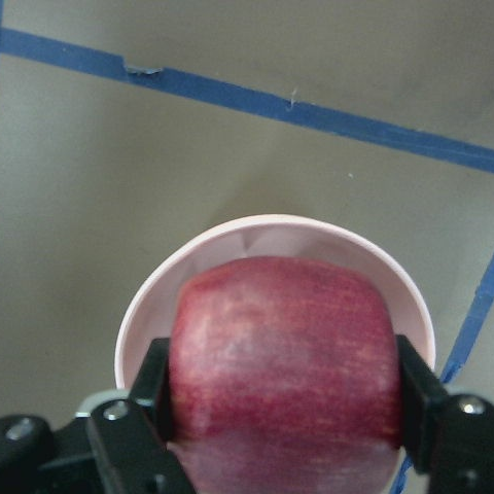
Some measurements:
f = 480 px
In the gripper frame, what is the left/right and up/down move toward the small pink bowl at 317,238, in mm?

right: 20 millimetres, up: 30 millimetres

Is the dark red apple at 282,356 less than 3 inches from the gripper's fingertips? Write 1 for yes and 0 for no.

1

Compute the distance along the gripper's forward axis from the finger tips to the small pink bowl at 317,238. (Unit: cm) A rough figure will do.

approx. 6 centimetres

